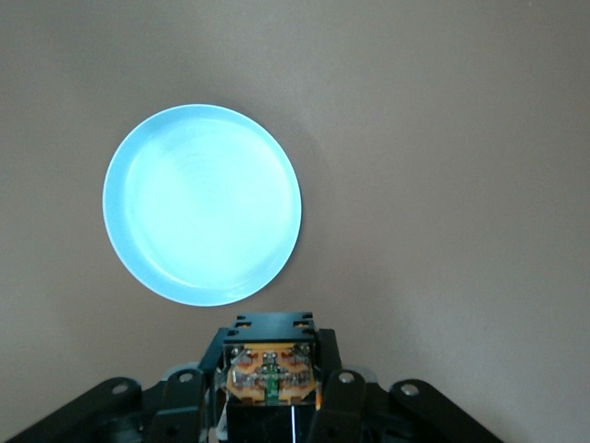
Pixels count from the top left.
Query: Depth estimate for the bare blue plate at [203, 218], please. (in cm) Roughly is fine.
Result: 35 cm
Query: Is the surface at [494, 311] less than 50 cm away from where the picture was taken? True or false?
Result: true
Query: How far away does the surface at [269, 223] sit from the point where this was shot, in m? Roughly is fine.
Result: 0.34 m
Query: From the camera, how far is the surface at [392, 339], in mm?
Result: 354 mm
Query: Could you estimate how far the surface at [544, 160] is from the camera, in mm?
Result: 325 mm
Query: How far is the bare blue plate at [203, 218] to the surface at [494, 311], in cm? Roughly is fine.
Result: 30 cm
